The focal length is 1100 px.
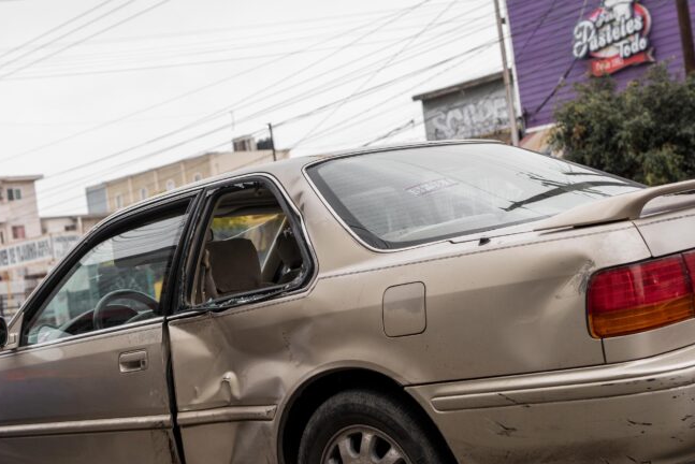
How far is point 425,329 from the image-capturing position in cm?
343

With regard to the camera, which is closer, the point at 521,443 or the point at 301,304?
the point at 521,443

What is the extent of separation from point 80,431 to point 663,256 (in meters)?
2.71

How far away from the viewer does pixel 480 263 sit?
11.0 ft

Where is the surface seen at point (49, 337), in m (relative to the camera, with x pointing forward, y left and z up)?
(5.15, 1.38, -0.49)

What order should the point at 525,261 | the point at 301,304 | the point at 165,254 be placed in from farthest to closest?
the point at 165,254 → the point at 301,304 → the point at 525,261

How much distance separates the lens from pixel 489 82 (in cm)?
3467

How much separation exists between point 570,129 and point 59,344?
2104cm

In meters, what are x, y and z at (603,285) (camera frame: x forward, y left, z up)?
(3.13, -0.73, -0.15)

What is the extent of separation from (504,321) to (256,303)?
1116 mm

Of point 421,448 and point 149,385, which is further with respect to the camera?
point 149,385

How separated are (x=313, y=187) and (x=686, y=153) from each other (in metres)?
20.7

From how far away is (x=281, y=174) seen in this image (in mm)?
4230

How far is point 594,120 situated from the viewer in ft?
79.2

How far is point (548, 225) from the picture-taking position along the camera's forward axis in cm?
332

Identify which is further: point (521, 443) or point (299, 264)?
point (299, 264)

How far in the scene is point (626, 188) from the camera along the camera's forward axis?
14.6 feet

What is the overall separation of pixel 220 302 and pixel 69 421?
1.12 meters

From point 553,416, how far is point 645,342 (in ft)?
1.11

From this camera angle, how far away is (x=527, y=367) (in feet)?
10.6

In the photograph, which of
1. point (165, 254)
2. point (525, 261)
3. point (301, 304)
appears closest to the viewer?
point (525, 261)

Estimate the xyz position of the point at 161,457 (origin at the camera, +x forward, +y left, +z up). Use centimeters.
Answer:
(441, 74, -90)

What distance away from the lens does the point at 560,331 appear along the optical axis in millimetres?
3159
